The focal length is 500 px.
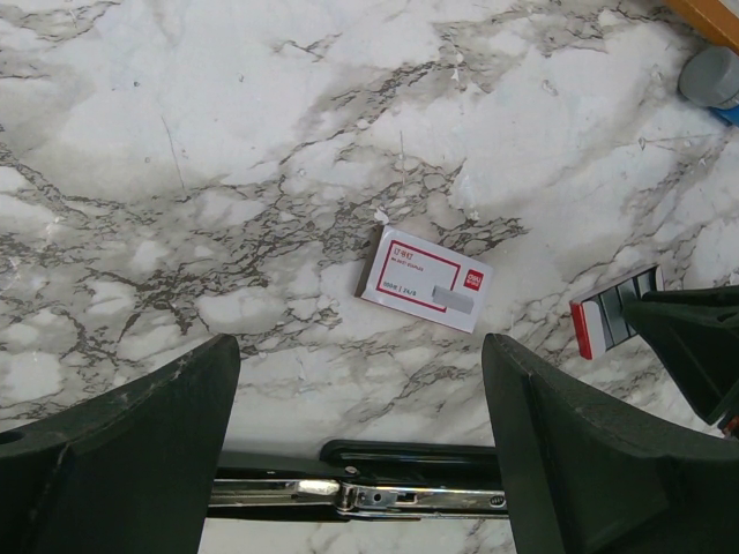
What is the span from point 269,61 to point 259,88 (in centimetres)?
1.3

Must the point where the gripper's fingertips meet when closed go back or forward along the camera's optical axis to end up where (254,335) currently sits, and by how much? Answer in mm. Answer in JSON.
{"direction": "forward", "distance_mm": 94}

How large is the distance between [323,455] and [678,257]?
0.885 ft

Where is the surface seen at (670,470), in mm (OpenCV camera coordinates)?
(33, 22, 54)

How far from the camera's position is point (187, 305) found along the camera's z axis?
9.14 inches

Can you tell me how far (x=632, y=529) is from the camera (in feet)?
0.205

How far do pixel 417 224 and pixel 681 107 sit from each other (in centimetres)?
20.7

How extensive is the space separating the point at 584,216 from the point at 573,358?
0.090m

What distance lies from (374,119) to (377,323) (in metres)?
0.105

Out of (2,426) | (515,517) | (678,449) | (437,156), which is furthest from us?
(437,156)

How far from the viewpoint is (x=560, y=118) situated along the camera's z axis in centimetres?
29.0

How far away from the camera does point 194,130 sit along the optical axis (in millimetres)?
226

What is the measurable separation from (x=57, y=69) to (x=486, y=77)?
0.666 ft

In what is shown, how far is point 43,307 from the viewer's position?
21.3 cm

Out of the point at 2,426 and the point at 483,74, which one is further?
the point at 483,74

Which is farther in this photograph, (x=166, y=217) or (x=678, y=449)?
(x=166, y=217)

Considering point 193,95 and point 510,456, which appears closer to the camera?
point 510,456

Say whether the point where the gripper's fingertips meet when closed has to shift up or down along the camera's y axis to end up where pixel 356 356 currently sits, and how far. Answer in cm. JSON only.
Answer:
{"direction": "down", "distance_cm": 2.1}

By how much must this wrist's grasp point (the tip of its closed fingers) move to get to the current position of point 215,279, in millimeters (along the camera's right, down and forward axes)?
(-70, -19, 86)

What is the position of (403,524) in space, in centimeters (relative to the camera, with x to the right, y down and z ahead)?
(2.0, 14.2, 28.3)

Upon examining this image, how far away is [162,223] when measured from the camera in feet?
0.738

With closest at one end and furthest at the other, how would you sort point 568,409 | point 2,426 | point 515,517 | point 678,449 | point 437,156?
point 678,449, point 568,409, point 515,517, point 2,426, point 437,156

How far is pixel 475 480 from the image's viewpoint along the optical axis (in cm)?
27.8

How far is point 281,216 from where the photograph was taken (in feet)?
0.794

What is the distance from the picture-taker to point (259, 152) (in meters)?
0.236

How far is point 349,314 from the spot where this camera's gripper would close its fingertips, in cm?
11.0

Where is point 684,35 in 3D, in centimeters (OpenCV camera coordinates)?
(20.4, -15.7, 31.6)
